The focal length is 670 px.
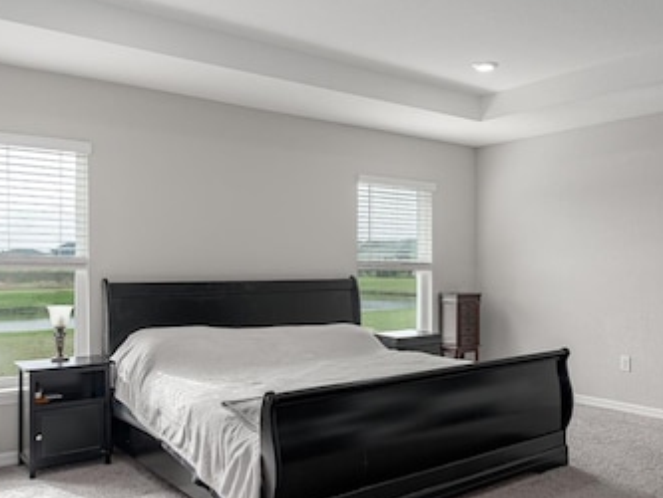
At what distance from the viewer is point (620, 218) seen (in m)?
5.53

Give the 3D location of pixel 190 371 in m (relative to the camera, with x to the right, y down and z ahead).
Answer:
(-0.83, 0.73, 4.14)

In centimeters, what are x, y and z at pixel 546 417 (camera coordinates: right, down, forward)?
(132, 103, 395)

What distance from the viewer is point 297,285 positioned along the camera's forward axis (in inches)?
217

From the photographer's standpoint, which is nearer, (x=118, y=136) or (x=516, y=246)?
(x=118, y=136)

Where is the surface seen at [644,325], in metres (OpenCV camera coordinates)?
(2.62, 0.64, 5.33)

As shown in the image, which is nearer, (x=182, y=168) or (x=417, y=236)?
(x=182, y=168)

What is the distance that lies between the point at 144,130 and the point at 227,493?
2.86m

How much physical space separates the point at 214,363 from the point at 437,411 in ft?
5.15

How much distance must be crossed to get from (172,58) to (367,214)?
97.3 inches

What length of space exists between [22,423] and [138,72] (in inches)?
90.9

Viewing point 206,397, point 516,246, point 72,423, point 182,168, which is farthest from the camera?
point 516,246

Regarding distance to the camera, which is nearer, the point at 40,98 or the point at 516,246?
the point at 40,98

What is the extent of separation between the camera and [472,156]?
6908mm

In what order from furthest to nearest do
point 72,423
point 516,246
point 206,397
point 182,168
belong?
point 516,246 → point 182,168 → point 72,423 → point 206,397

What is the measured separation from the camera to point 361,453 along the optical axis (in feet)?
10.2

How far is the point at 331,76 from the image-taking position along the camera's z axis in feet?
15.8

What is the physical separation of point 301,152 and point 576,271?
268cm

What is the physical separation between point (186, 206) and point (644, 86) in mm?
3408

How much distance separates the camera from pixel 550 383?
13.2 feet

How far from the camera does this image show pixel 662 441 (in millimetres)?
4482

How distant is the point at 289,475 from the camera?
2.85 m

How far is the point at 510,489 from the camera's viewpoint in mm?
3599
